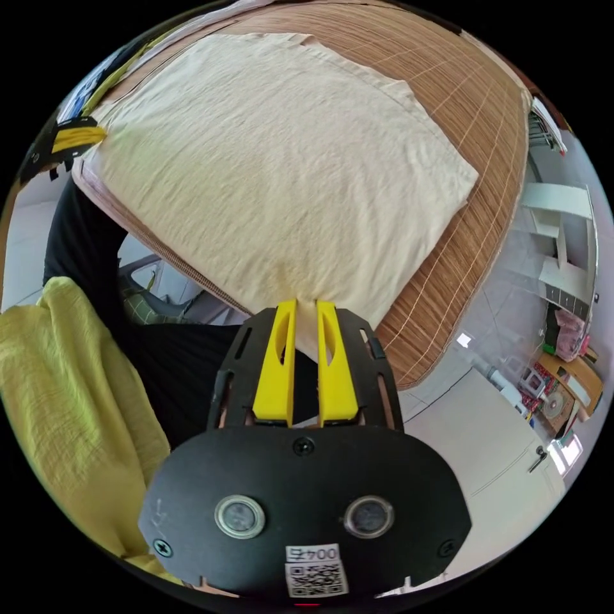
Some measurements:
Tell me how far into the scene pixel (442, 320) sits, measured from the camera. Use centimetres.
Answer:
approximately 23.7cm
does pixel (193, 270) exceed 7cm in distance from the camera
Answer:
yes
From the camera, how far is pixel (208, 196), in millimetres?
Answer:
approximately 145mm
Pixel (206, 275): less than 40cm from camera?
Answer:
yes
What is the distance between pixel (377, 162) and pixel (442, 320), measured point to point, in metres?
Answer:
approximately 0.245m
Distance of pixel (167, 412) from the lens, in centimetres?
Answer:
approximately 18.5cm
